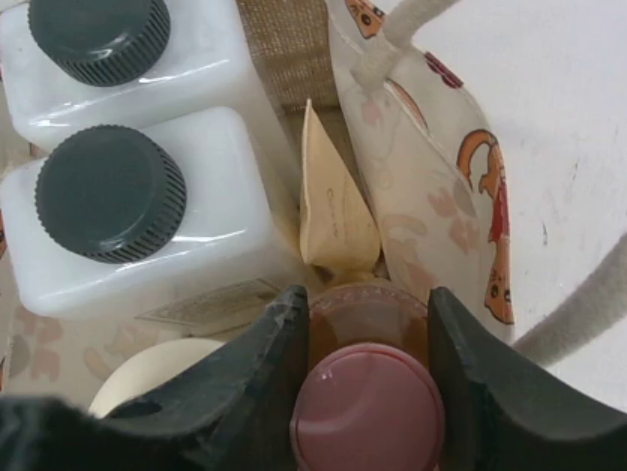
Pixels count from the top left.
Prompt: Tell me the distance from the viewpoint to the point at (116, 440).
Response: 4.5 centimetres

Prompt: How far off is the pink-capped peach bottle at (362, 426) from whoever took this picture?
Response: 11.5 centimetres

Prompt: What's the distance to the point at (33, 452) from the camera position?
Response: 3.7 centimetres

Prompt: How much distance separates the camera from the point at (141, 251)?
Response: 15.9 centimetres

